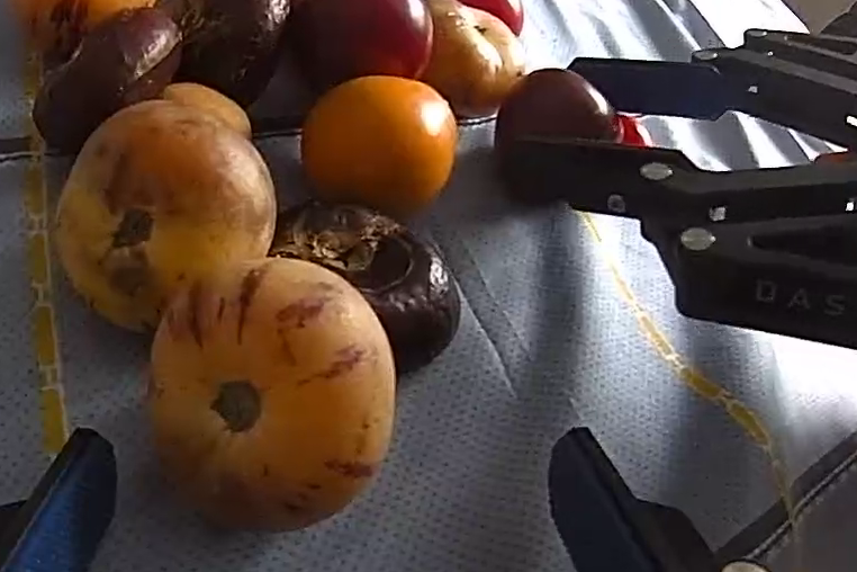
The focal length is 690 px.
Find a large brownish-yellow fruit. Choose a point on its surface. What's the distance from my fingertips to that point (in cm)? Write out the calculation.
Where the fingertips would meet: pixel (329, 443), depth ≈ 13.1 cm
Large brownish-yellow fruit: pixel (274, 376), depth ≈ 10.5 cm
Ahead = object depth - fingertip depth = 10.5 - 13.1 = -2.6 cm
Right of the fingertips ≈ -0.8 cm
Down from the fingertips ≈ -1.7 cm
Total distance = sqrt(ahead^2 + right^2 + down^2) = sqrt((-2.6)^2 + (-0.8)^2 + (-1.7)^2) = 3.2 cm
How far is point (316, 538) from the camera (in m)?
0.123
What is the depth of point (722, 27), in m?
0.362
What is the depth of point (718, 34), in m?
0.349
